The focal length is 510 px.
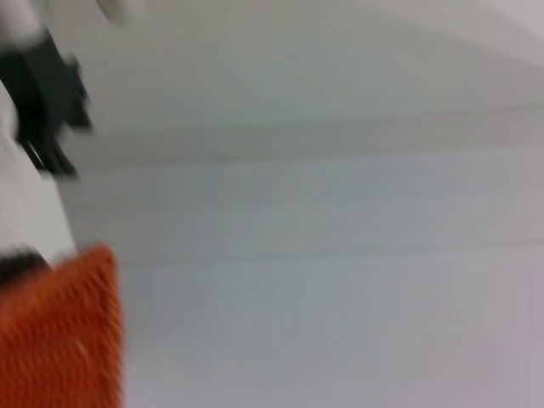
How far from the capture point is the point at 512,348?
620 millimetres

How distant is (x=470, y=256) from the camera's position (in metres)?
0.648

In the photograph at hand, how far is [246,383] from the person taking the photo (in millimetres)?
616

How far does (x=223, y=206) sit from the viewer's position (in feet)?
2.216

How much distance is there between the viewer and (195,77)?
2.149ft

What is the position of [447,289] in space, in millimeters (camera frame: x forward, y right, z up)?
(638, 209, -104)

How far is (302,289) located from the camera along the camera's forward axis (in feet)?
2.113

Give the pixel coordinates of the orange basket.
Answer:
[59, 341]

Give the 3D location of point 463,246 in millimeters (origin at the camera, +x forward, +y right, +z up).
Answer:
(651, 234, -52)

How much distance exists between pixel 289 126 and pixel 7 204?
355 mm

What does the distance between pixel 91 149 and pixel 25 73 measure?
39.3 cm

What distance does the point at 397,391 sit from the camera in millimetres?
607

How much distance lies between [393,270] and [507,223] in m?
0.158

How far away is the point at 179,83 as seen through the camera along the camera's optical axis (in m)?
0.660

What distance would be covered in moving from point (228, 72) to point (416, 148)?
267mm
